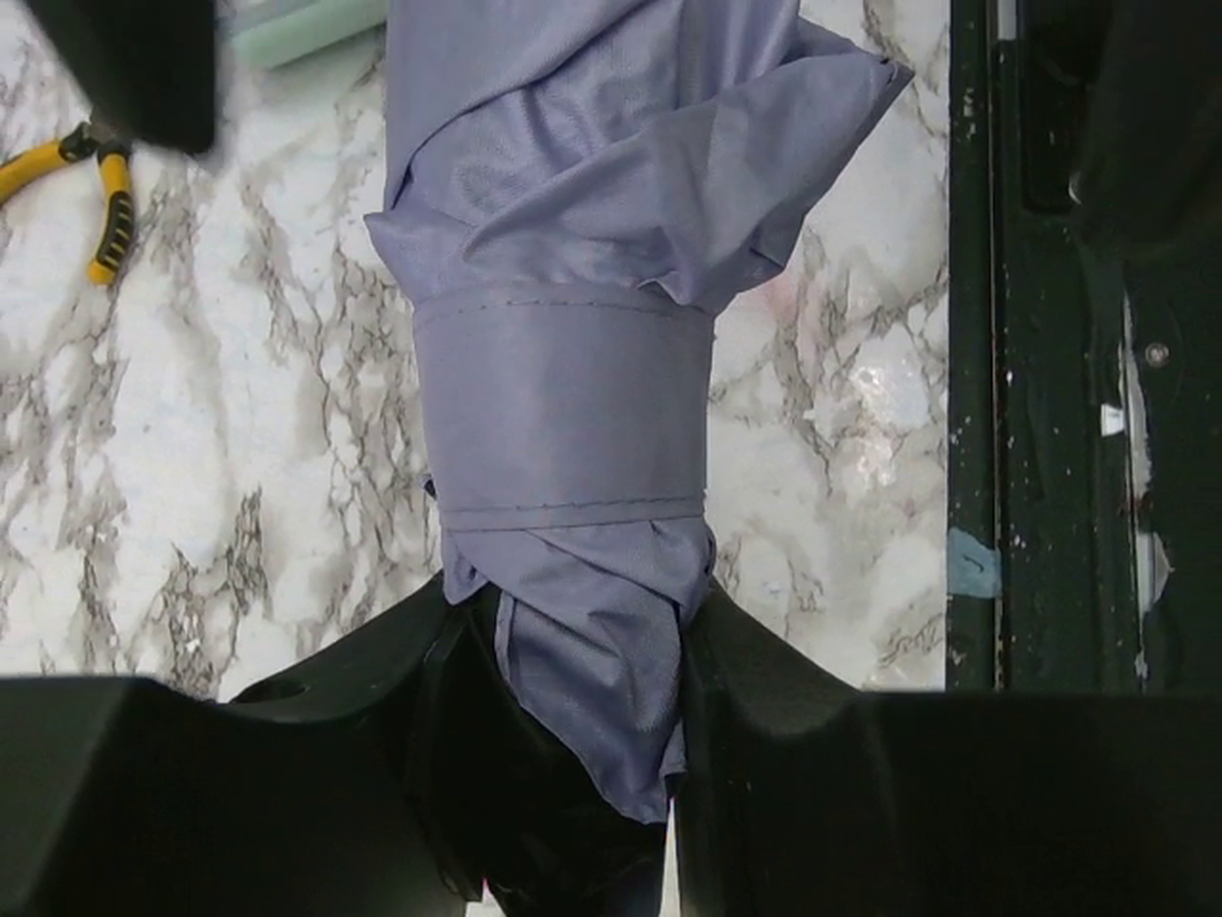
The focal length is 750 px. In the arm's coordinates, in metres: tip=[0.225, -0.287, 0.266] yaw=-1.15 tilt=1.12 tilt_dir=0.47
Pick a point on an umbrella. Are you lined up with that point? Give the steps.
Umbrella: at (608, 167)
Where the gripper would land if lowered vertically: (584, 561)
Error right in the picture ≈ 0.013 m
Error up in the picture ≈ 0.038 m
Picture right, in the arm's axes = (cos(yaw), sin(yaw)) = (cos(-1.15), sin(-1.15)) = (0.408, -0.913)
Picture up, in the arm's axes = (-sin(yaw), cos(yaw)) = (0.913, 0.408)
Move = error right · picture right + error up · picture up = 0.013 · (0.408, -0.913) + 0.038 · (0.913, 0.408) = (0.040, 0.004) m
New position = tip + move = (0.225, -0.287) + (0.040, 0.004) = (0.265, -0.283) m
Distance to move = √(0.040² + 0.004²) = 0.040 m
Lined up (within 0.02 m)? 0.040 ≥ 0.02, so no
